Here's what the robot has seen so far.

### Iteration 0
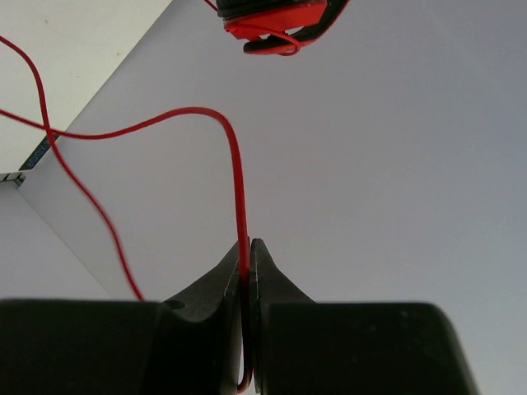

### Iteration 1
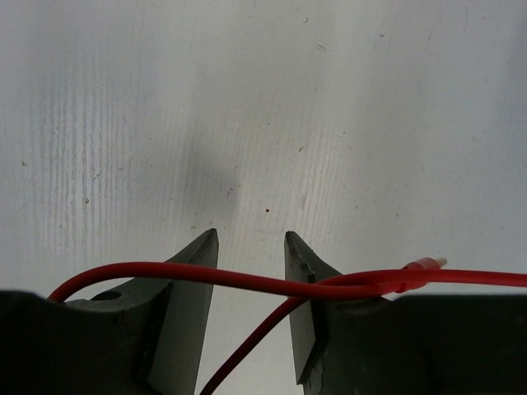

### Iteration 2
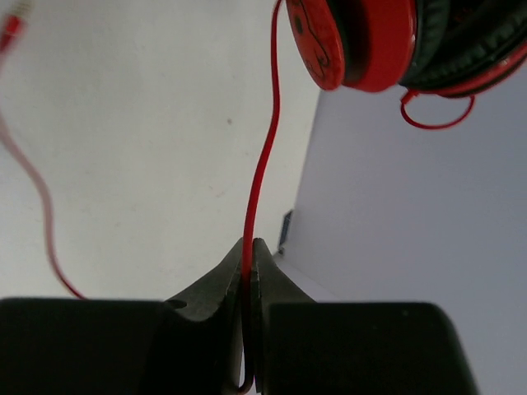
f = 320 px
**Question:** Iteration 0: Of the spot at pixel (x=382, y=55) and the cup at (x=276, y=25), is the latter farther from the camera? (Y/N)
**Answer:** N

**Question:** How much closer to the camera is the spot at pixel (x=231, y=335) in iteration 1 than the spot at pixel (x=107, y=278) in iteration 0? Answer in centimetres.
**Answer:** 46.5 cm

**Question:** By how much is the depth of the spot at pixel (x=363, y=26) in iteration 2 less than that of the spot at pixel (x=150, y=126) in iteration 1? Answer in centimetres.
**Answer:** 4.5 cm

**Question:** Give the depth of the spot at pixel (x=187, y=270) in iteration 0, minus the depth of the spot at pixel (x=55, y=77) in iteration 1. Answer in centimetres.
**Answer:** 49.0 cm

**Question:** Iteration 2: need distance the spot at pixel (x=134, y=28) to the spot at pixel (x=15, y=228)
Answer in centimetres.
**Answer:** ~19.2 cm

